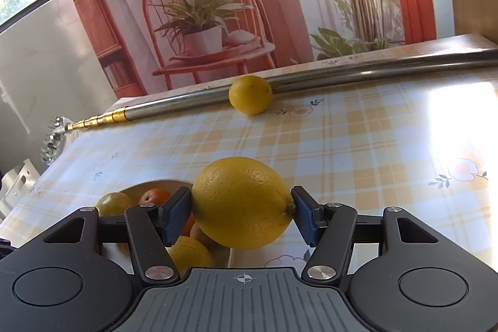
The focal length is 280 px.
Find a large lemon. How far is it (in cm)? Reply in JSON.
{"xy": [241, 202], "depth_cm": 11.8}
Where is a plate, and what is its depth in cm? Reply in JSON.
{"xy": [166, 184], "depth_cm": 27.0}
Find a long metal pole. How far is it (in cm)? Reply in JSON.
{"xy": [364, 71], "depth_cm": 35.9}
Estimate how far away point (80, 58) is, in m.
1.188
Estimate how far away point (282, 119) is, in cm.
35.8
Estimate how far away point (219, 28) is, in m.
0.824
